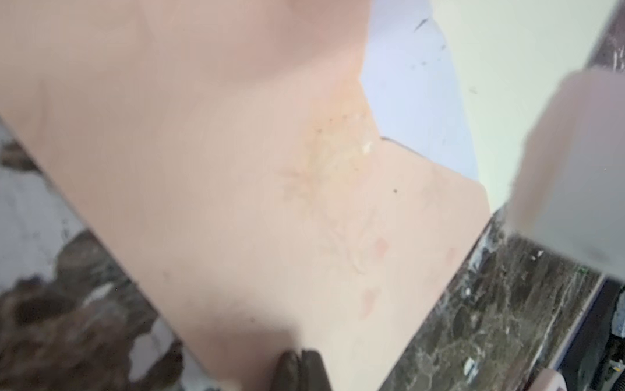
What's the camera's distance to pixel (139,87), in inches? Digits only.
2.4

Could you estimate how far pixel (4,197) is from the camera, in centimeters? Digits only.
5.5

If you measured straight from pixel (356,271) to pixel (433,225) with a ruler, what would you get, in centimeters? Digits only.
3.7

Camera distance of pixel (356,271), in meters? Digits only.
0.111

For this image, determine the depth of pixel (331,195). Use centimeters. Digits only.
9.7

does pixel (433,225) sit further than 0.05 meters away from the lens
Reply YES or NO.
YES

